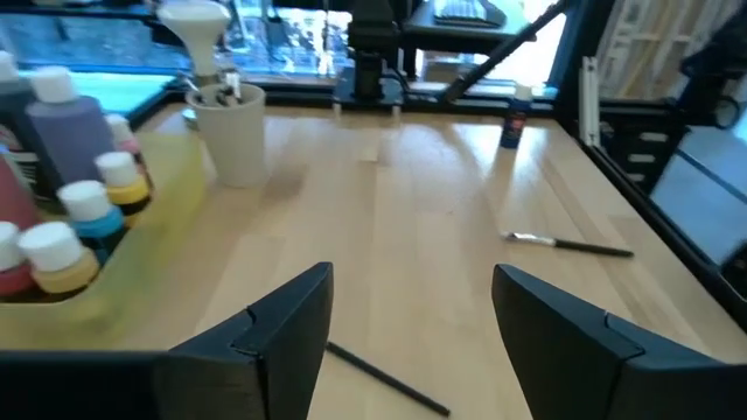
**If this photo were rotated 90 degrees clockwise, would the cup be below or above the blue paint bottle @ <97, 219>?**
below

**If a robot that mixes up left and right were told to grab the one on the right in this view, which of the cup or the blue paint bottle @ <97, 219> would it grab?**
the blue paint bottle

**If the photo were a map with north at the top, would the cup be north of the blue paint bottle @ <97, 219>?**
yes

